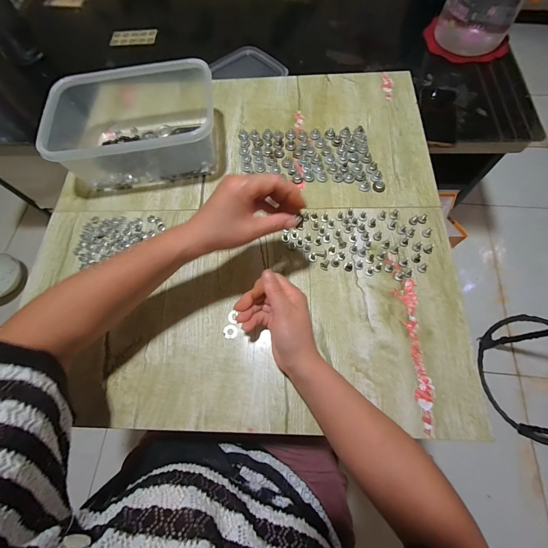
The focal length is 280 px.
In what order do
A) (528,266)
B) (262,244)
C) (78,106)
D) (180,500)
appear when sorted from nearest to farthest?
1. (180,500)
2. (262,244)
3. (78,106)
4. (528,266)

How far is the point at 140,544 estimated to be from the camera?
0.204 m

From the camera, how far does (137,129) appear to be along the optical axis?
0.497 meters

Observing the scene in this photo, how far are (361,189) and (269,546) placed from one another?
0.433 metres

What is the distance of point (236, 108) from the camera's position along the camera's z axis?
50.6 centimetres

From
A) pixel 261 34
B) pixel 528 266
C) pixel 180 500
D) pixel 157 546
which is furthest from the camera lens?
pixel 261 34

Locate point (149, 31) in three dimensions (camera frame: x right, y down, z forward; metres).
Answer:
(-0.341, -0.662, 0.756)

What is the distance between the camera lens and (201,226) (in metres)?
0.272

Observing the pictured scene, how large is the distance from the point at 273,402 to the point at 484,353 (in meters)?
0.813

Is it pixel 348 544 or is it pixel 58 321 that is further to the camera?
pixel 348 544

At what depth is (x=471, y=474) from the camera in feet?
2.504

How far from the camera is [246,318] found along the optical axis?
32.4 cm

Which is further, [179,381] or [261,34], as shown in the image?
[261,34]

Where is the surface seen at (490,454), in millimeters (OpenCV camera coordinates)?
(595, 496, 760)

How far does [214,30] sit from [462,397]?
7.900 ft

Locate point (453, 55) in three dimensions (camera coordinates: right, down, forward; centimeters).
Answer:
(42.1, -51.2, 64.9)

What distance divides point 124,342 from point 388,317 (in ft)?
1.129

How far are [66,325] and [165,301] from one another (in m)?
0.132

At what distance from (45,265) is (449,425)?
56.6cm

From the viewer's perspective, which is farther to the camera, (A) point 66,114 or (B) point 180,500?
(A) point 66,114

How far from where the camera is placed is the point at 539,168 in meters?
1.102

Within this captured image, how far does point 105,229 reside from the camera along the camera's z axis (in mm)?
421

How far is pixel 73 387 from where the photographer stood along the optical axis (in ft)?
1.101
